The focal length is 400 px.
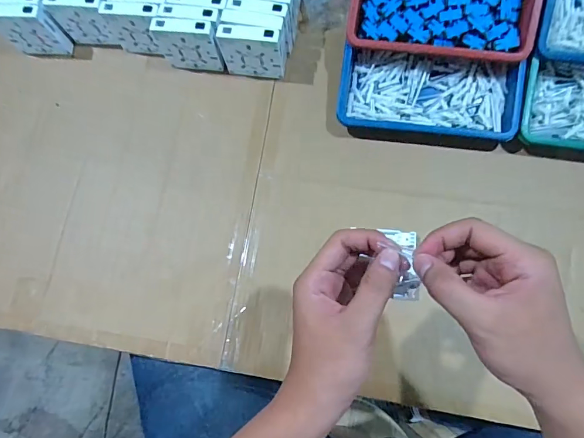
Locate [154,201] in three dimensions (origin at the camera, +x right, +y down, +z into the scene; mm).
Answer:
(-201, -26, 580)

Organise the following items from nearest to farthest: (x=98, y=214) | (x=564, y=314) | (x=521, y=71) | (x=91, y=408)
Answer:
(x=564, y=314) < (x=521, y=71) < (x=98, y=214) < (x=91, y=408)

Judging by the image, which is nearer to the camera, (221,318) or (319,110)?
(221,318)

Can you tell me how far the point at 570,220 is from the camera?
1.678ft

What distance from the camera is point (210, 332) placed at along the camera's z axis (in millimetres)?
522

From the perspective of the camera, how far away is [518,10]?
508mm

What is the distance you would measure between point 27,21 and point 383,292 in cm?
65.0

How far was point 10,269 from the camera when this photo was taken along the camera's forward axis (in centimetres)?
56.7

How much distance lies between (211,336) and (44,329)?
0.767ft

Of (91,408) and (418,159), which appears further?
(91,408)

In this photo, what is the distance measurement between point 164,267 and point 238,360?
0.540ft

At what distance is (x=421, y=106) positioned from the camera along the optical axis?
21.71 inches

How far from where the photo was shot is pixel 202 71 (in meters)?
0.613

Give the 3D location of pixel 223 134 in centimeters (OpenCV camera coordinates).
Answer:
(-10.2, -12.6, 58.8)

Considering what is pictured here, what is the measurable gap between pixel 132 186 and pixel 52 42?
10.33 inches

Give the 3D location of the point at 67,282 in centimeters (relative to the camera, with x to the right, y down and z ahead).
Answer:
(-31.4, 8.9, 55.5)

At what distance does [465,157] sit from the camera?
542 millimetres

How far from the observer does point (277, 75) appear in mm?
594

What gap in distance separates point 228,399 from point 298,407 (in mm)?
257

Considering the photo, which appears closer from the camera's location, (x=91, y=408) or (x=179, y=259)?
(x=179, y=259)

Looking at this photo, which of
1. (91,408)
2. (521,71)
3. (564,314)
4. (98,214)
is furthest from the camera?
(91,408)

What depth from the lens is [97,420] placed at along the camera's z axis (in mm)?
1201

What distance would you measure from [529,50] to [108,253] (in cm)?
62.4
